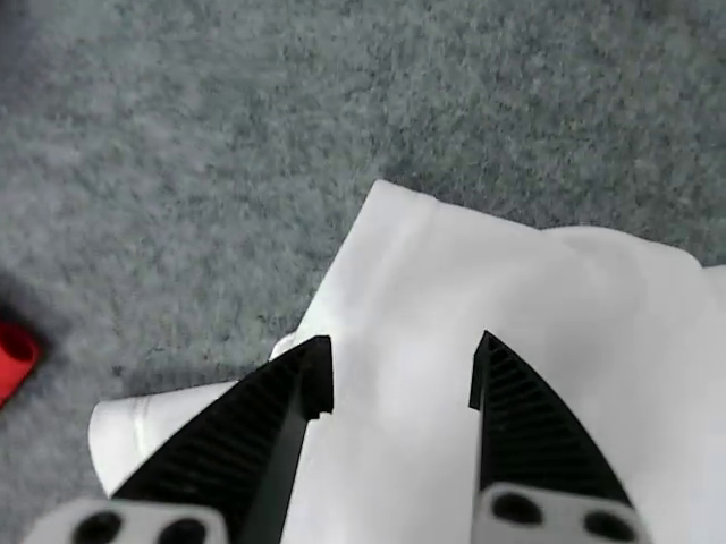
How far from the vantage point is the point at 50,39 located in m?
0.138

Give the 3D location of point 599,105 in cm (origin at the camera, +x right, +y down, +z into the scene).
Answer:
(6.9, -4.4, 14.3)

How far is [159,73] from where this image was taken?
0.460 feet

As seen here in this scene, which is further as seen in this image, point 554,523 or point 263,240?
point 263,240

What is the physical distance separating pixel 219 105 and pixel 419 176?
0.059 meters

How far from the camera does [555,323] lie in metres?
0.154

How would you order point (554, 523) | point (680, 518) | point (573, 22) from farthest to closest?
point (680, 518), point (573, 22), point (554, 523)

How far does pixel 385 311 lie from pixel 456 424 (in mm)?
46

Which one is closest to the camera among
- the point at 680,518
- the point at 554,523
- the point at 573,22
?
the point at 554,523

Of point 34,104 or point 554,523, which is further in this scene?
point 34,104

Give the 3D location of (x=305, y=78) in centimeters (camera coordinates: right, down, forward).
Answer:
(-1.2, -5.1, 14.1)

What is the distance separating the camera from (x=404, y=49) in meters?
0.139

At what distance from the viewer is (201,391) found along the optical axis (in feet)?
0.548

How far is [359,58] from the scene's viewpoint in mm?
139

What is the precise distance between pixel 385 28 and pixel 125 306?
111 millimetres

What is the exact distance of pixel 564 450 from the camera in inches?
3.46

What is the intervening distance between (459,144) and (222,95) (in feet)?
0.221

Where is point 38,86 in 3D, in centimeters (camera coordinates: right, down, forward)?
(-8.5, -4.9, 14.1)

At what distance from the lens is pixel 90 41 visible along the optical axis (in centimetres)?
13.8

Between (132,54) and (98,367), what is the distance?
0.313 feet

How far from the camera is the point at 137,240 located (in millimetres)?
154

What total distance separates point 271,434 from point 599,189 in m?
0.115
